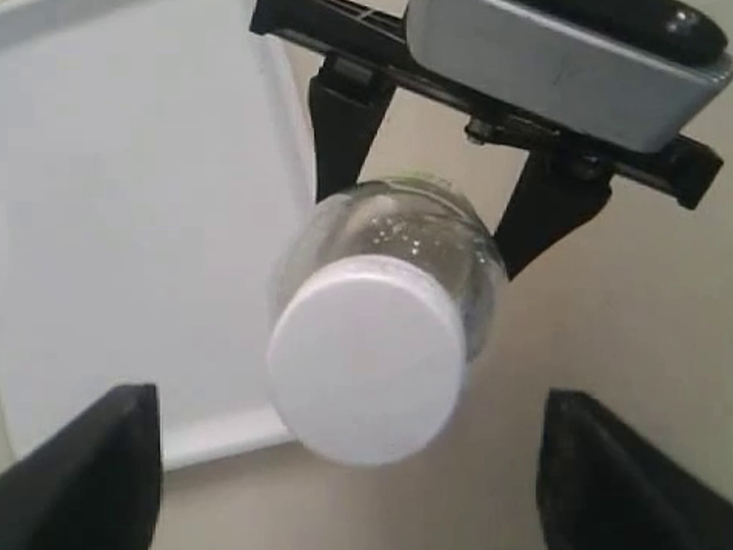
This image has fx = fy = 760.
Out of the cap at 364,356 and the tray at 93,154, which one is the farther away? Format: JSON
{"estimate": "tray"}

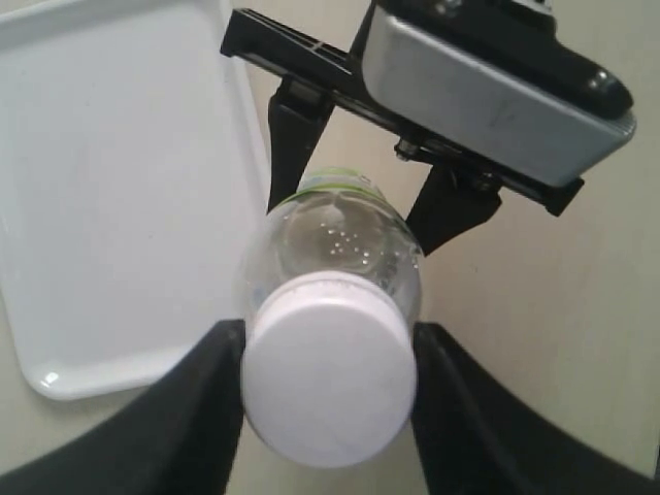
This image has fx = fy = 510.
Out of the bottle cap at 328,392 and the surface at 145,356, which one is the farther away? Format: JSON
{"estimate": "surface at 145,356"}

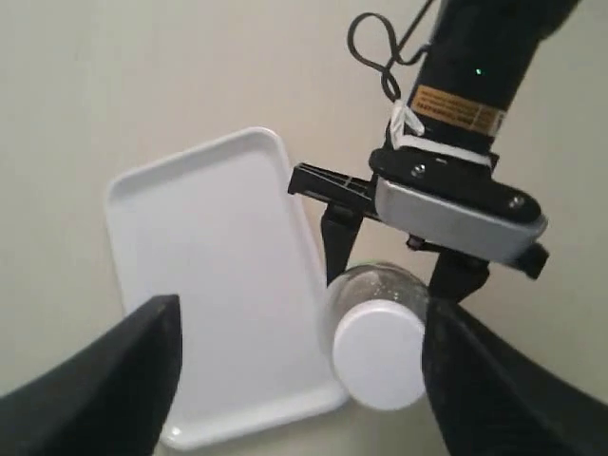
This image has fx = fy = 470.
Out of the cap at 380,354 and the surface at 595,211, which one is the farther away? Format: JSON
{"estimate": "surface at 595,211"}

